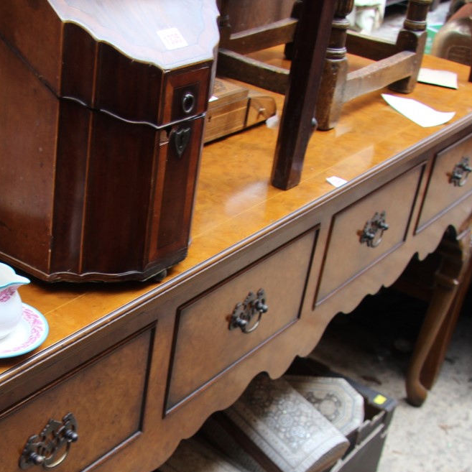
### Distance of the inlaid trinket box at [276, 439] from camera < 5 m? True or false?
True

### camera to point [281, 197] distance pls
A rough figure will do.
Approximately 2.1 m

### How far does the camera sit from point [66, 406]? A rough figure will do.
Approximately 1.7 m

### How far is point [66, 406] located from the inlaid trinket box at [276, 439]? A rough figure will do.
Approximately 0.9 m

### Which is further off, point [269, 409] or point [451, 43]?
Point [451, 43]

